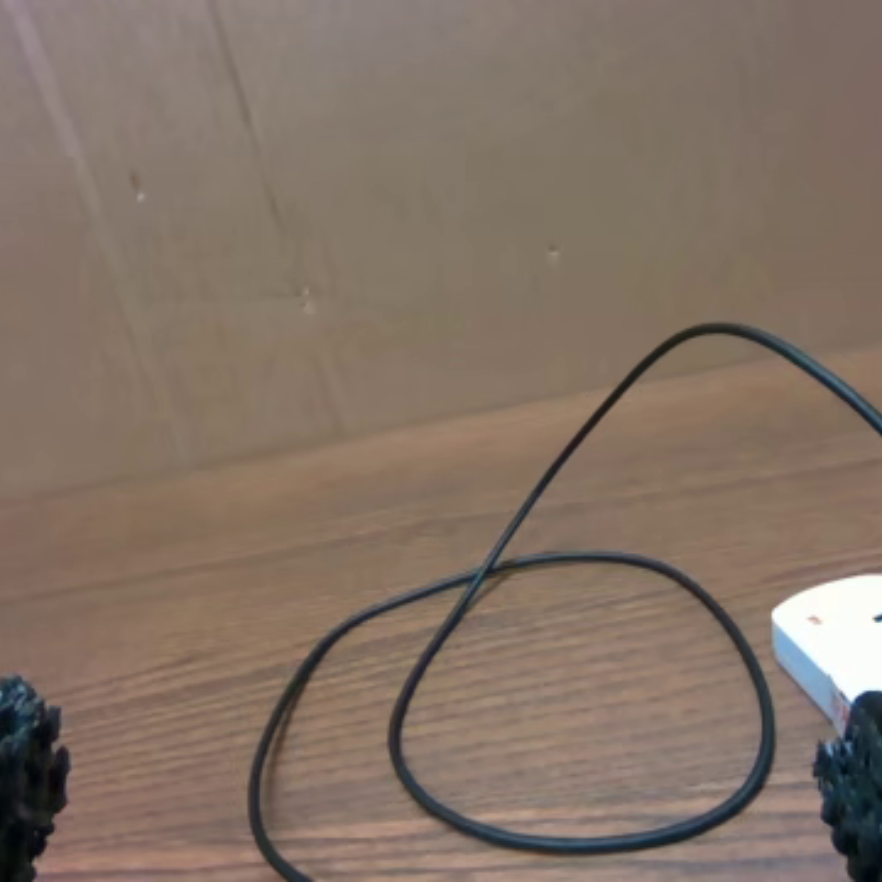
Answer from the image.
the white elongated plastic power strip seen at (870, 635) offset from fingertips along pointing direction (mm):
173
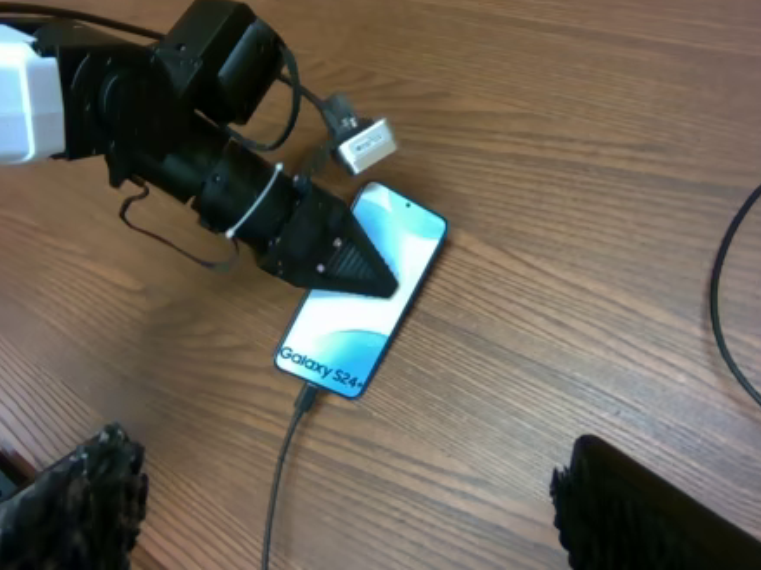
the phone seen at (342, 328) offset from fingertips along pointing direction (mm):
306
